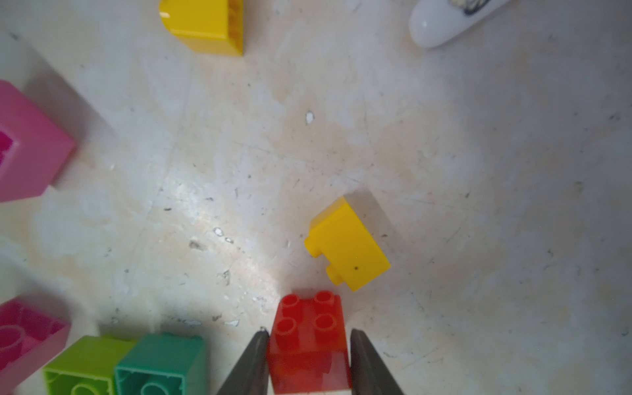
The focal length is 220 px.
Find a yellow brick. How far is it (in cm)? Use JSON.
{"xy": [347, 246], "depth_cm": 9.1}
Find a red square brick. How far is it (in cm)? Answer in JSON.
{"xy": [308, 341], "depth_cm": 8.5}
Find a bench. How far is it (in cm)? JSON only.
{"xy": [479, 171], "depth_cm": 9.5}
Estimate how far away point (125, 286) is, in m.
0.116
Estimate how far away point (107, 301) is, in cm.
11.9
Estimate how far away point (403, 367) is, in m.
0.121
